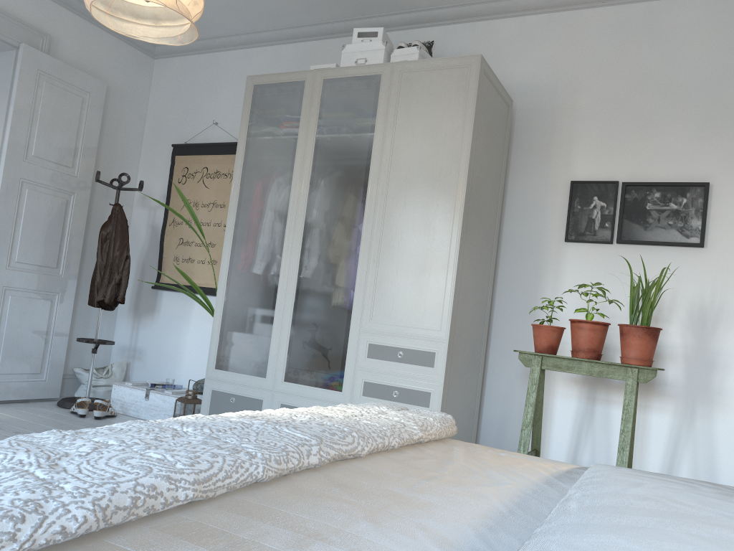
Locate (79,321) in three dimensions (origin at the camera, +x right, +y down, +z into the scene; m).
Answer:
(-2.15, 0.25, 4.76)

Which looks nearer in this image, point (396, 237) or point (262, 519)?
point (262, 519)

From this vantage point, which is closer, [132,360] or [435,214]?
[435,214]

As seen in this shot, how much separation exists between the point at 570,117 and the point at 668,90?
0.51 meters

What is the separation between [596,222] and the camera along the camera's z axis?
3461 millimetres

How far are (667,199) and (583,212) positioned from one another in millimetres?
423

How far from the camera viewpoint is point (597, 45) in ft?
11.7

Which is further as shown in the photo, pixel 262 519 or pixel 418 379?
pixel 418 379

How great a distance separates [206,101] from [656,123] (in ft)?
10.5

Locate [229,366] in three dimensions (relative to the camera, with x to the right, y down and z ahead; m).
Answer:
(-1.34, 0.78, 6.21)

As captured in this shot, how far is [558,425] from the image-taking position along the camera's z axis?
3442 mm

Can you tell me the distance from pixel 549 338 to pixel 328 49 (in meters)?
2.61

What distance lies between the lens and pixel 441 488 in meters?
1.00

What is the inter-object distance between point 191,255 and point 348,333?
6.47 feet

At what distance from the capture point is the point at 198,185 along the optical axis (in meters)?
4.78

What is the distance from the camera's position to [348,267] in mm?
5831

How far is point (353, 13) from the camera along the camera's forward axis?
164 inches

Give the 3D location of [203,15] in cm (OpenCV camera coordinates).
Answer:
(-114, -190, 445)

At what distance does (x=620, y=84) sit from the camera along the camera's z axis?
3495 mm

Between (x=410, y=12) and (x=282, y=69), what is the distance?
1.05 meters

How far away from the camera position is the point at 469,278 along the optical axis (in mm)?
3216

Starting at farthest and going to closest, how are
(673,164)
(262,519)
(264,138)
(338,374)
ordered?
(264,138)
(338,374)
(673,164)
(262,519)

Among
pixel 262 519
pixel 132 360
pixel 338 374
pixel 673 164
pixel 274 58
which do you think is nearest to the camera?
pixel 262 519
